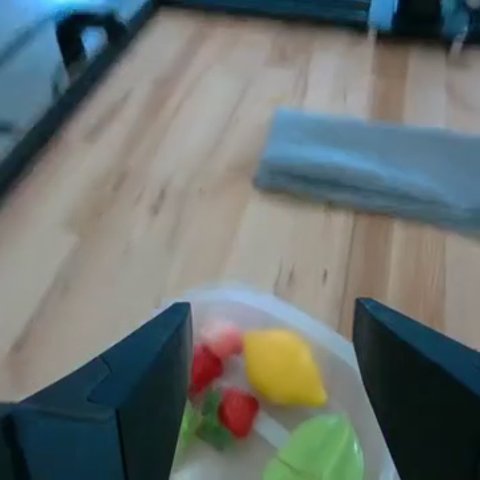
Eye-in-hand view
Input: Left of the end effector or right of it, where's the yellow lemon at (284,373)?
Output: The answer is right.
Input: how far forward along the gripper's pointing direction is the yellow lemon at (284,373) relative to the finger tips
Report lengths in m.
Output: Approximately 0.123 m.
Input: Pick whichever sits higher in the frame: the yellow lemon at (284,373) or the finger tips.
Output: In the frame, the finger tips appear higher than the yellow lemon at (284,373).
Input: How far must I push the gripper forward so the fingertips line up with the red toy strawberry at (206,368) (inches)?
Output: 5.4 in.
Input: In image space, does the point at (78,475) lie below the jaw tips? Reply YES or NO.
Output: YES.
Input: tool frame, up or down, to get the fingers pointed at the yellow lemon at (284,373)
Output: It's down.
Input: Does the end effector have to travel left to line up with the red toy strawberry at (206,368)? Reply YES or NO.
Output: YES
